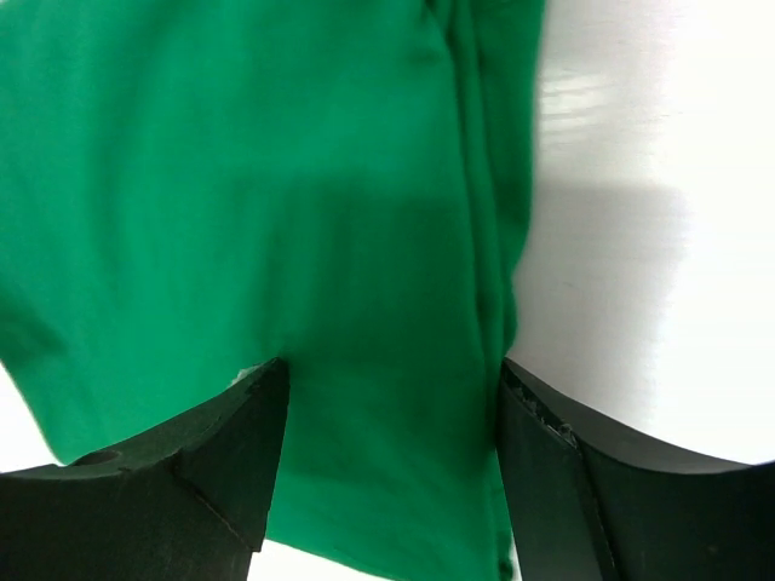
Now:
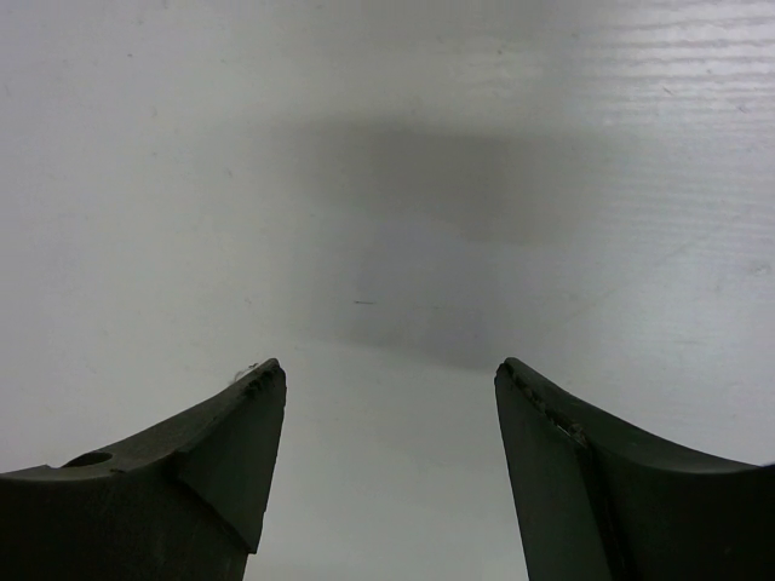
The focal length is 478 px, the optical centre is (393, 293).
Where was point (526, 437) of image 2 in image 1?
on the gripper
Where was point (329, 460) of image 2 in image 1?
out of view
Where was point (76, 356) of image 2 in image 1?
hidden
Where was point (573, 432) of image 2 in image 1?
on the gripper
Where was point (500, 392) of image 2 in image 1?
on the gripper
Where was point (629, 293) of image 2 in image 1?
hidden
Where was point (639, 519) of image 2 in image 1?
on the gripper
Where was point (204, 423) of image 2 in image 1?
on the gripper
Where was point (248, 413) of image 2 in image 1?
on the gripper
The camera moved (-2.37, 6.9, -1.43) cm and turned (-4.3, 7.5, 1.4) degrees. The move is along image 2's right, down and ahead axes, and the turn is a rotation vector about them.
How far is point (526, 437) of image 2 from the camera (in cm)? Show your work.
Match in image 1: it moves with the camera, so can't triangulate
Depth by eye ~ 11.5 cm
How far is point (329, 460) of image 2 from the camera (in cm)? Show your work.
Match in image 1: out of view, so can't triangulate
Depth by eye ~ 27.5 cm
